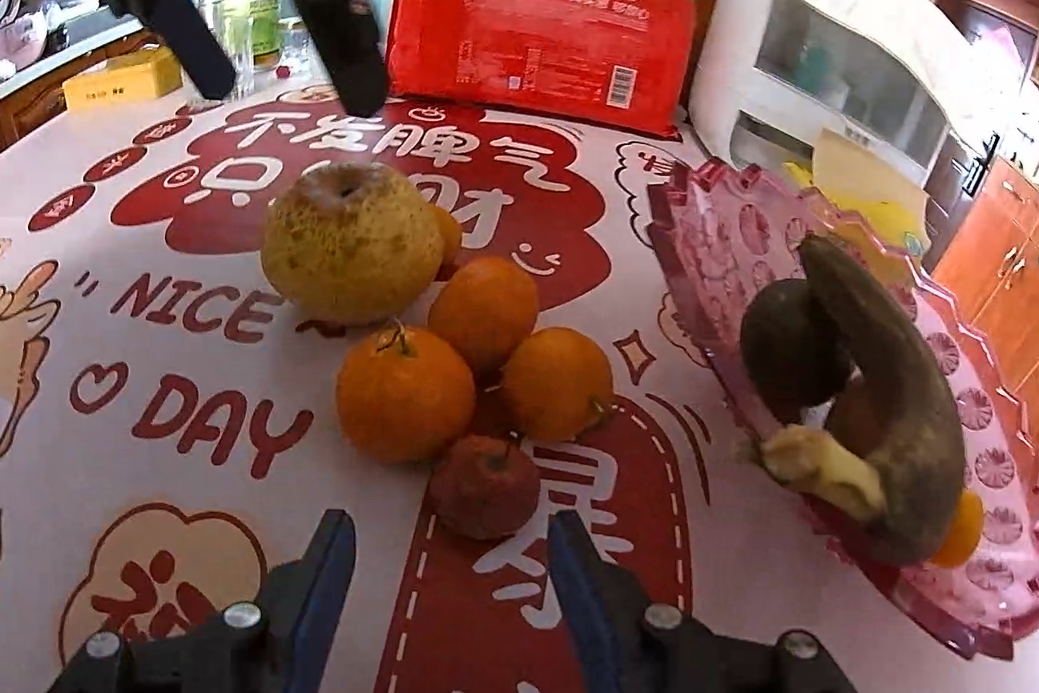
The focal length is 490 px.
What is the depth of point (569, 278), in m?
0.241
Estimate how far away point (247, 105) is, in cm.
38.4
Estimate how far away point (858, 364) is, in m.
0.127
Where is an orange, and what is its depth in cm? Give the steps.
Position in the image: (405, 396)
Edges: (335, 400), (475, 391)
Apparent span = sqrt((475 - 335)^2 + (400 - 391)^2) = 140 px
True span: about 4.4 cm
Distance from the camera = focal length * true span / apparent span = 490 * 4.4 / 140 = 15.4 cm
